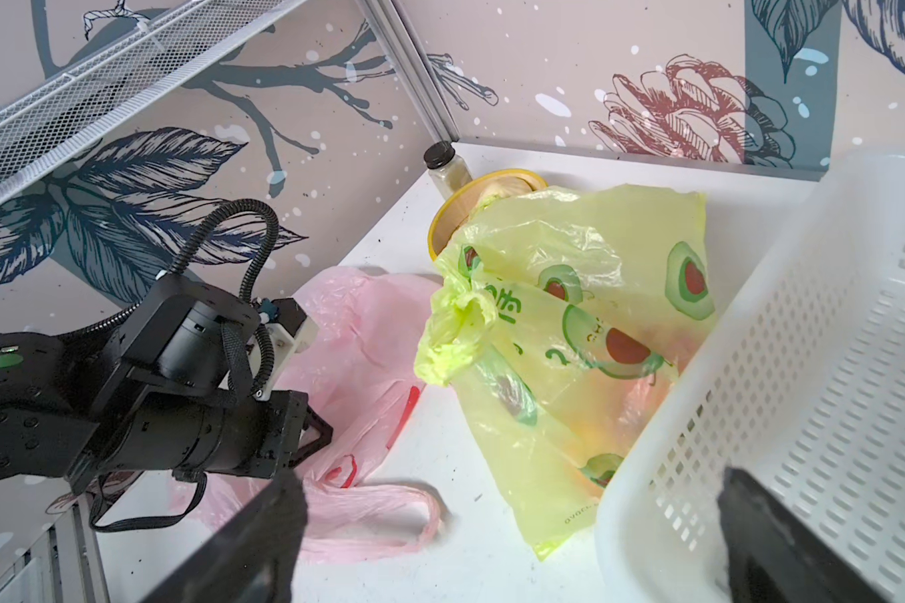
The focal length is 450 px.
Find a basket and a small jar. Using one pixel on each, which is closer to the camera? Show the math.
Basket: pixel (815, 394), depth ≈ 33.9 cm
Small jar: pixel (446, 165), depth ≈ 60.7 cm
Comparison: 33.9 < 60.7
Answer: basket
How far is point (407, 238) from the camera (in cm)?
69.6
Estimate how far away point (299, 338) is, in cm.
43.9
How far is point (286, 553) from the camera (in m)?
0.087
